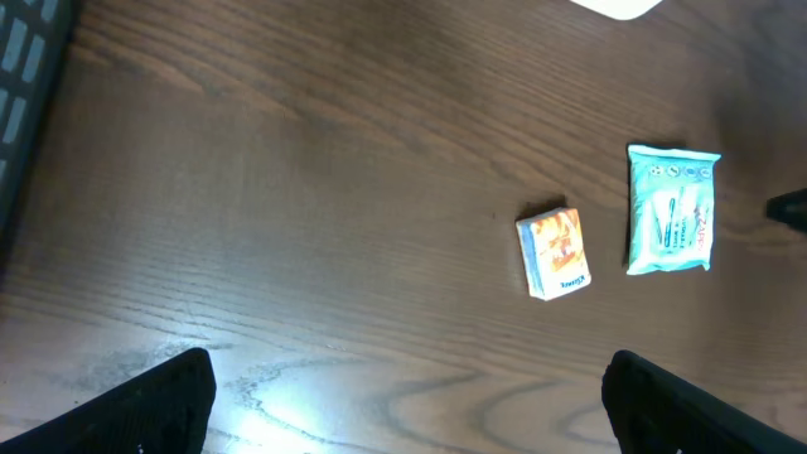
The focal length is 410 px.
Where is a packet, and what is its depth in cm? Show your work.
Location: (671, 172)
Opposite edges: (673, 270), (674, 149)
Size in pixels = √((674 − 673)² + (270 − 149)²) = 121 px
Actual size ≈ 12.8 cm
Distance = focal length × actual size ÷ size in pixels = 410 × 12.8 ÷ 121 = 43.4 cm
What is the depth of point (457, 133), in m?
0.362
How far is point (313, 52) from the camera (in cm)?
32.2
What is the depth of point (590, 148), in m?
0.408
